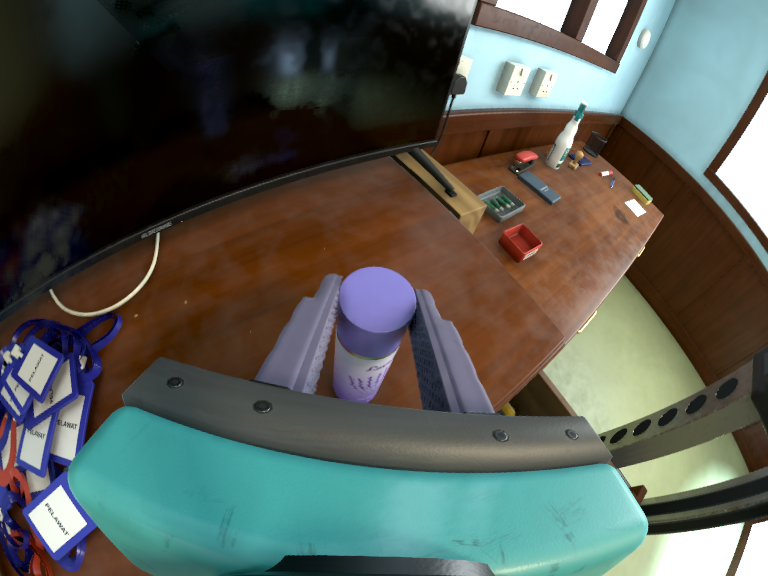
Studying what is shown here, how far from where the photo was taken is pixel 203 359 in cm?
31.6

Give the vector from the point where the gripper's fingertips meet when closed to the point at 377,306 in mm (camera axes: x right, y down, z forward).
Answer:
(2, 3, -27)

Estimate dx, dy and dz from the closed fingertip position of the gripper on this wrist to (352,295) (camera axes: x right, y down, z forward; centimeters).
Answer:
(-1.3, -0.3, -2.5)

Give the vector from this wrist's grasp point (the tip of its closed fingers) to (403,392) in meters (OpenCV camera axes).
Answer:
(0.027, 0.107, 0.128)

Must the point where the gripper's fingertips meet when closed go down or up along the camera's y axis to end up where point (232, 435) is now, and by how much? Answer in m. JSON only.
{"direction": "down", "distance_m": 0.024}

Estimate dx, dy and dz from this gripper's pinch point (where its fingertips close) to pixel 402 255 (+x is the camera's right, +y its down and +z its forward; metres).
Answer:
(0.031, -0.053, 0.239)

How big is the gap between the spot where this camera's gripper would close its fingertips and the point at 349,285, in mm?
28

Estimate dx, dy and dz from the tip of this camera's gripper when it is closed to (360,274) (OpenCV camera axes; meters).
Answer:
(-0.009, -0.015, -0.016)

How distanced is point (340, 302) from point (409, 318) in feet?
0.131

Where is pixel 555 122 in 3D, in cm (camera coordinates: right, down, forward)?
(65.8, -63.5, 99.0)

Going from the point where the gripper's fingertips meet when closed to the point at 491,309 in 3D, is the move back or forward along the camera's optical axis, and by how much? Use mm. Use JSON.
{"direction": "forward", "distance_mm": 210}

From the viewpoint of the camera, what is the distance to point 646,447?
0.552 meters

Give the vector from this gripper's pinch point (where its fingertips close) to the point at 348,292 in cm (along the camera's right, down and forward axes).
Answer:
(-1.5, -0.5, -2.5)

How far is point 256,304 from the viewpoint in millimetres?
367

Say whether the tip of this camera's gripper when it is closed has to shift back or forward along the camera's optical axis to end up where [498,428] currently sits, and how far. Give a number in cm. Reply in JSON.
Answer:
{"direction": "back", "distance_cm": 13.4}

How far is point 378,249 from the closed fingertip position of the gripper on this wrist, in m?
0.246

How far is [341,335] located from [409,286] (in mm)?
52

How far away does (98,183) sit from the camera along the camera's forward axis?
0.229m

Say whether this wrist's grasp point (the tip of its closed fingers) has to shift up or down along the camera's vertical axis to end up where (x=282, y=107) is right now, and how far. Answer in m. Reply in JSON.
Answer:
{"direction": "up", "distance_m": 0.214}

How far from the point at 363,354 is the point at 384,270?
0.054 metres
